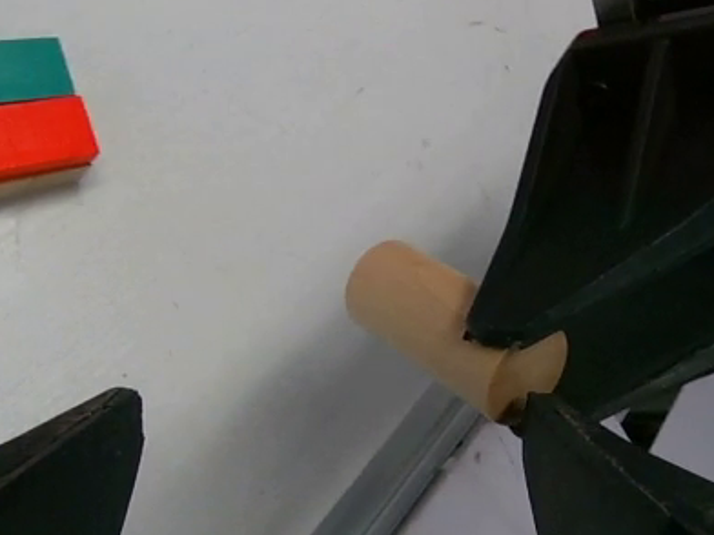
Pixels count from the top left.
the depth move for the tan cylinder to reach the red block @ (22, 139), relative to the camera, is farther
In order to be centred horizontally, the teal block @ (22, 70) would have to be shifted to the right.
In this shot, the vertical image direction of the tan cylinder with respect to the red block @ (22, 139) is down.
Moving the red block @ (22, 139) over to the tan cylinder requires a horizontal shift in the frame to the right.
versus the tan cylinder, the teal block @ (22, 70) in camera depth: farther
Vertical direction of the tan cylinder from the teal block @ (22, 70) in the frame: down
